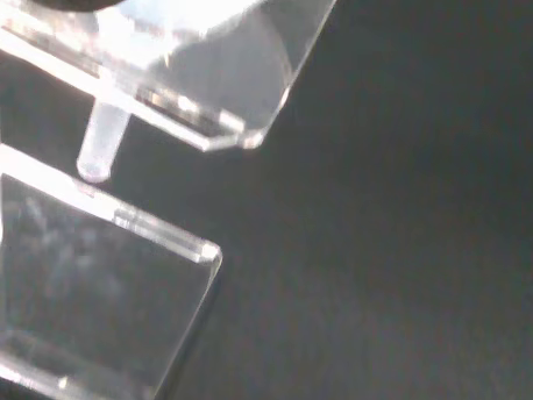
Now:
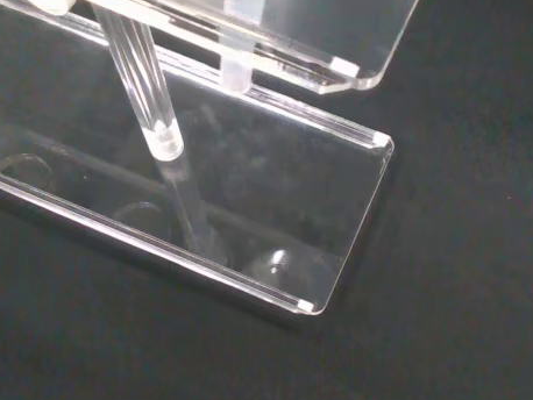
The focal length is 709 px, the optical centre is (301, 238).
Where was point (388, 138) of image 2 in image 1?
[216, 252]
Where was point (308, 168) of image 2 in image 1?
[136, 274]
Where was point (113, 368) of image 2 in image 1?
out of view
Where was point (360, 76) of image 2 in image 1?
[246, 130]
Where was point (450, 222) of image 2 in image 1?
[273, 338]
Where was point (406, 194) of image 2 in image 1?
[232, 308]
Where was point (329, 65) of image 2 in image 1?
[218, 116]
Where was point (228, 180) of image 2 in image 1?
[47, 278]
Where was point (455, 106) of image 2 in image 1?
[280, 233]
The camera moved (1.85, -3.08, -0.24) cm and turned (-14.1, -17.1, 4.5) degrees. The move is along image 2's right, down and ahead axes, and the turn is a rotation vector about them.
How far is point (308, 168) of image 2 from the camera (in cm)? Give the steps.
Same point in image 1: (136, 274)
Lens distortion: small
Without the rotation = (136, 274) rotated by (14.1, 17.1, -4.5) degrees = (347, 102)
Disparity in y = 102 - 168 = -66 px
Pixels from centre = 102 - 238 = -136 px
Depth = (focal length · move down - pixels from centre · move ahead) / disparity = (709 · (-3.08) - (-136) · (-0.24)) / (-66) = (-2183.72 - 32.64) / (-66) = -2216.36 / (-66) = 33.6 cm
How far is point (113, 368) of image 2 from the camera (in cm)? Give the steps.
Same point in image 1: out of view, so can't triangulate
Estimated depth ≈ 30.9 cm
